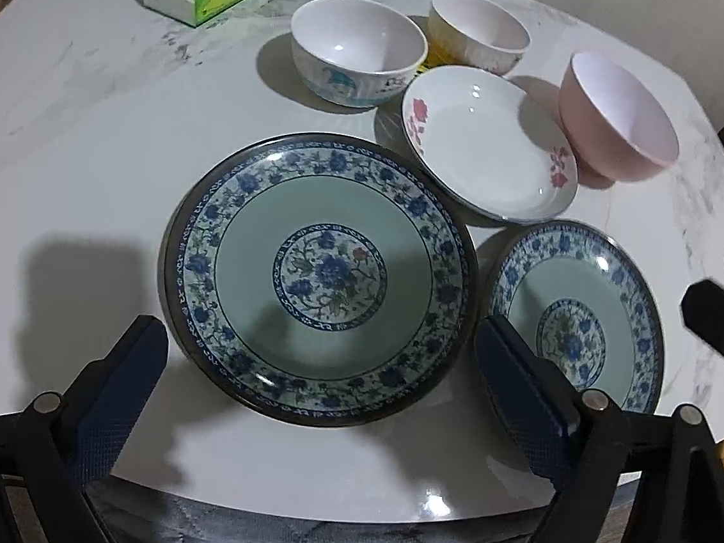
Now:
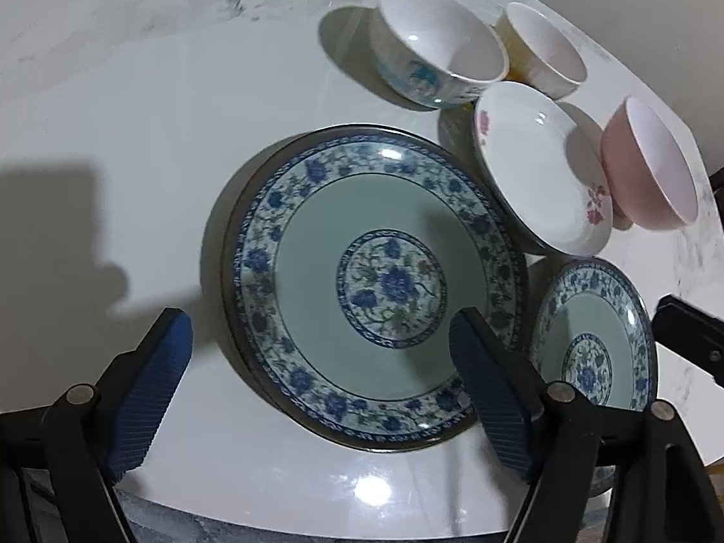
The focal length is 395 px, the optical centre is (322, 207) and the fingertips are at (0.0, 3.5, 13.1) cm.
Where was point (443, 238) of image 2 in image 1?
[379, 225]
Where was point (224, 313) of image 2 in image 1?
[168, 307]
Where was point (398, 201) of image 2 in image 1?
[329, 197]
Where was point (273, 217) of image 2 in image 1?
[211, 227]
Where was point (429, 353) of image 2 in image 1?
[371, 333]
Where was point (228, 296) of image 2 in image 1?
[171, 293]
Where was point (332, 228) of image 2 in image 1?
[266, 229]
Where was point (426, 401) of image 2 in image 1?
[369, 379]
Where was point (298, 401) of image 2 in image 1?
[235, 381]
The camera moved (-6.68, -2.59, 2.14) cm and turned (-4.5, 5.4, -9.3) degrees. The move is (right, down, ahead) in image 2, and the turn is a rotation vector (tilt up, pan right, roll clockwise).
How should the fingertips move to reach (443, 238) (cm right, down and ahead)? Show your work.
Match in image 1: (379, 225)
Lens distortion: small
With the camera's turn undone = (379, 225) rotated by (4.5, -5.4, 9.3) degrees = (340, 200)
Parallax in x = 340 − 443 = -103 px
Pixels from centre = 340 − 322 = 18 px
Depth = (focal length × move right − pixels from centre × move ahead) ÷ parallax = (395 × (-6.68) − 18 × 2.14) ÷ (-103) = (-2638.6 − 38.52) ÷ (-103) = -2677.12 ÷ (-103) = 26.0 cm
Right of the camera ≈ 8.3 cm
Down from the camera ≈ 2.1 cm
Offset = (right, down, depth) − fingertips = (8.3, 2.1, 26.0) − (0.0, 3.5, 13.1) = (8.3, -1.4, 12.9) cm
Is that point where the fingertips would close? no
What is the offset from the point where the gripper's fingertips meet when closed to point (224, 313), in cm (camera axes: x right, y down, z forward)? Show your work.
Match in image 1: (168, 307)
Lens distortion: too large to triangulate
Estimated depth ≈ 18.4 cm
Right of the camera ≈ -4.8 cm
Down from the camera ≈ 5.2 cm
Offset = (right, down, depth) − fingertips = (-4.8, 5.2, 18.4) − (0.0, 3.5, 13.1) = (-4.8, 1.7, 5.3) cm
Is that point where the fingertips would close? no
